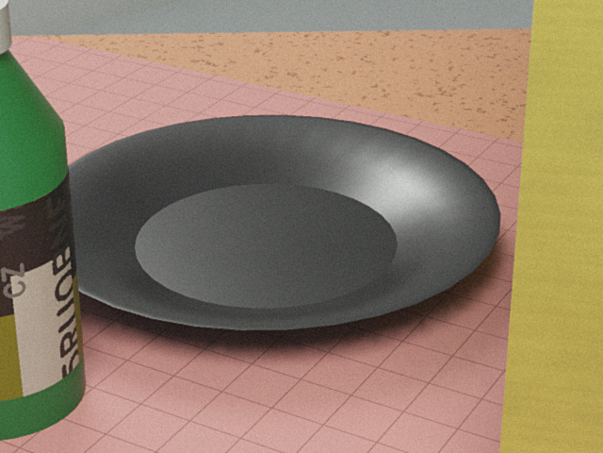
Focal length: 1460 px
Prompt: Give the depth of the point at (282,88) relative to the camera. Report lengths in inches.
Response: 28.5 inches

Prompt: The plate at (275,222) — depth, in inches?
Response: 23.1 inches

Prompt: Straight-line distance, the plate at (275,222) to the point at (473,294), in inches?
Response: 3.6 inches

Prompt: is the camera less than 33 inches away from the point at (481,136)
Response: yes

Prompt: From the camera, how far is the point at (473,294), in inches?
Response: 21.4 inches

